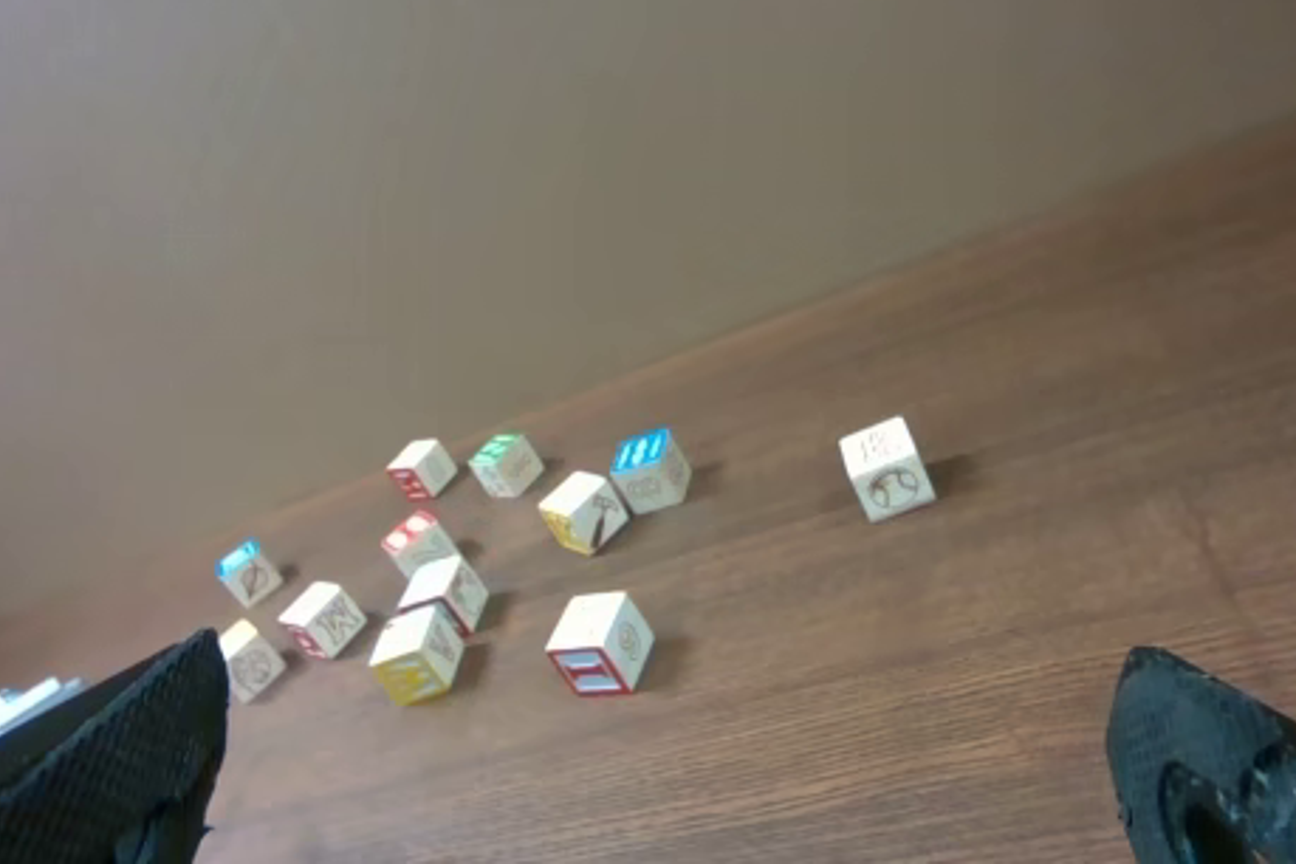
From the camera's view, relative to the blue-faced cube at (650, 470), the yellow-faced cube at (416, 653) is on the left.
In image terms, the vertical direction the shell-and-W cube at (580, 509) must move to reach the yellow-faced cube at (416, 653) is down.
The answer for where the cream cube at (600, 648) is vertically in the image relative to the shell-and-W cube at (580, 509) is down.
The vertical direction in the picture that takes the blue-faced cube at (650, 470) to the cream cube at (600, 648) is down.
